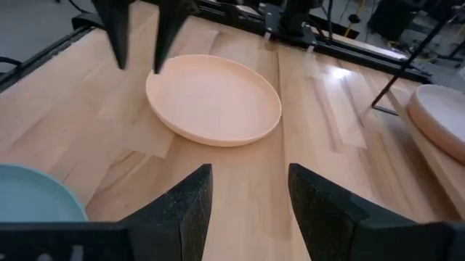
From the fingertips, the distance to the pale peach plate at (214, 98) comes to 10 in.
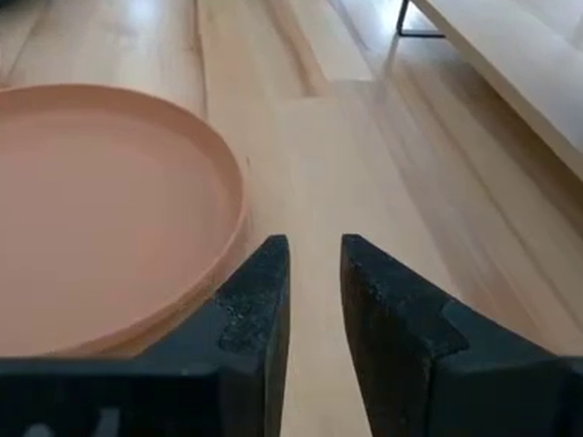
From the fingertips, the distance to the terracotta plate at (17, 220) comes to 7 in.
